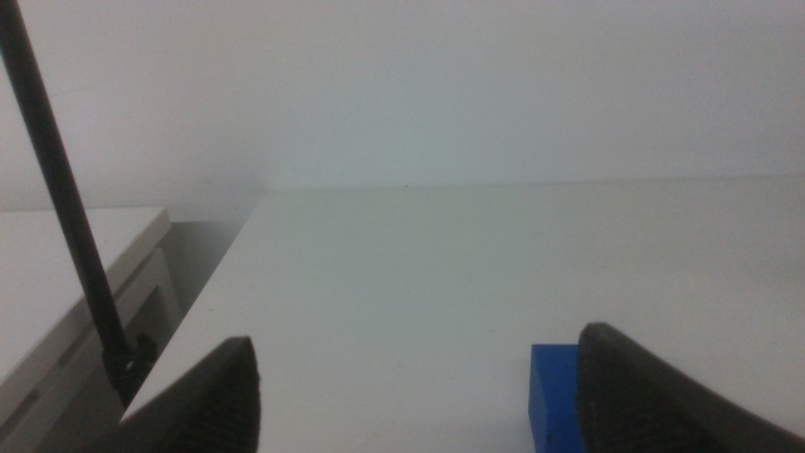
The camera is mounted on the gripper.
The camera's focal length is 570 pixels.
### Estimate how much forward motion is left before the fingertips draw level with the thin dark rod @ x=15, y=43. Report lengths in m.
0.289

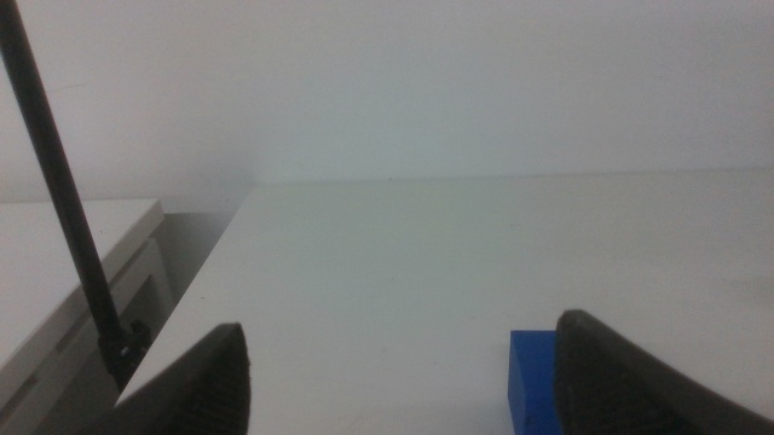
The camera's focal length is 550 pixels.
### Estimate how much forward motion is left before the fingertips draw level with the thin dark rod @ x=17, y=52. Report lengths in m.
0.289

